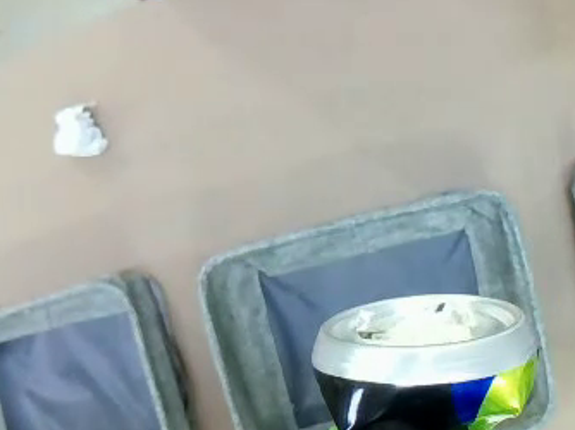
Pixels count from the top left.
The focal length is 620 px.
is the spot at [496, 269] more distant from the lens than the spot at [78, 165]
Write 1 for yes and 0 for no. 0
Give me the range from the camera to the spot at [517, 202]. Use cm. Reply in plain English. The camera is 57.9 centimeters from the spot at [517, 202].
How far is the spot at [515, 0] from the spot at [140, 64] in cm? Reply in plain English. Somewhere around 39.4 centimeters.
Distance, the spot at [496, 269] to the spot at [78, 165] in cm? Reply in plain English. That's roughly 44.9 centimeters.
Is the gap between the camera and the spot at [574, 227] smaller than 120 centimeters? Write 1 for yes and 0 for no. 1
